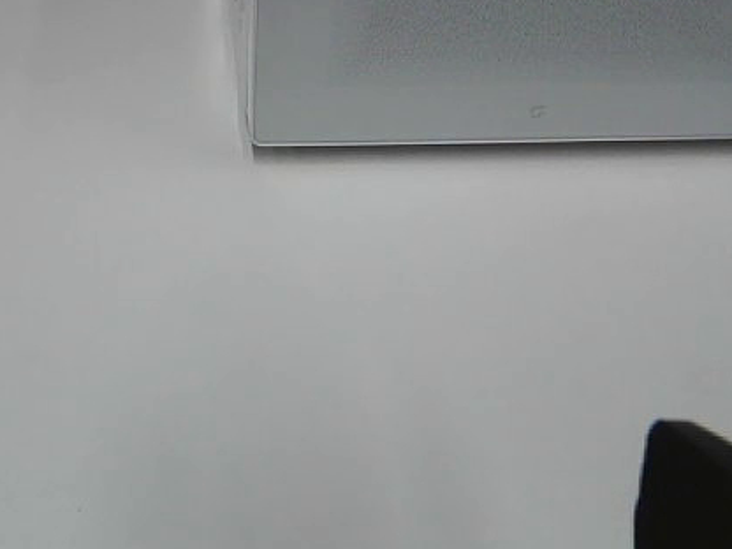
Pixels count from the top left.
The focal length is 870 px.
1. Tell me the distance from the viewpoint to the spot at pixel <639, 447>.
It's 0.427 m away.
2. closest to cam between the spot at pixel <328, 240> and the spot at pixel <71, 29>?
Pretty sure it's the spot at pixel <328, 240>.
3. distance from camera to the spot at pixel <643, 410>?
Somewhere near 0.441 m.
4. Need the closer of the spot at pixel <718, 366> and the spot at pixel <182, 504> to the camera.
It looks like the spot at pixel <182, 504> is nearer.
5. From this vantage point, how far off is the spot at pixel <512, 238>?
Around 0.508 m.
